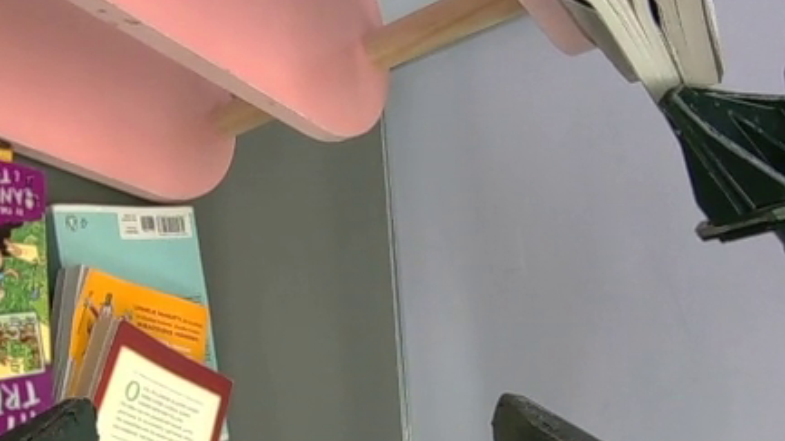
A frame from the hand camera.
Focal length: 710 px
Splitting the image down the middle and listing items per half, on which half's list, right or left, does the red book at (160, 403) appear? left
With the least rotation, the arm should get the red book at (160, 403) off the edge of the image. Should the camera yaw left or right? right
